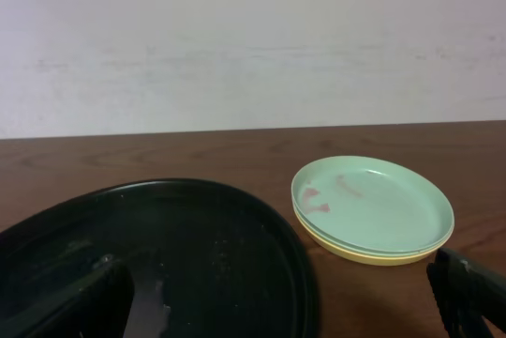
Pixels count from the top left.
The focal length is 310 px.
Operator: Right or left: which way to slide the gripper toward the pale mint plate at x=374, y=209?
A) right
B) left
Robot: A) right
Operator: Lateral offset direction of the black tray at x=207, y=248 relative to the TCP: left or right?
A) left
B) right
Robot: A) left
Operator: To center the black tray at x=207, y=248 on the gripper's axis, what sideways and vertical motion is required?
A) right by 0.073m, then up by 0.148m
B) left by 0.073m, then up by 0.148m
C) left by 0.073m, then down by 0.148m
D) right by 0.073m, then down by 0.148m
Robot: C) left by 0.073m, then down by 0.148m
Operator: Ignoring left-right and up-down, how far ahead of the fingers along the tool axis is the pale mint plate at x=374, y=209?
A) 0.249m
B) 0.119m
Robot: A) 0.249m
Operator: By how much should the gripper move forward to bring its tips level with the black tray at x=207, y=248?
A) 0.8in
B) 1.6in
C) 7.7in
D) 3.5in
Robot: C) 7.7in
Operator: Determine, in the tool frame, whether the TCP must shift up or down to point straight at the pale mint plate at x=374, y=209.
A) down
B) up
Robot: A) down
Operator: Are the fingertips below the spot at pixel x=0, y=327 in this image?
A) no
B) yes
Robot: A) no
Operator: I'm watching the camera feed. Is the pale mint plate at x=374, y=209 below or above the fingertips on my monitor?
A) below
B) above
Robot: B) above
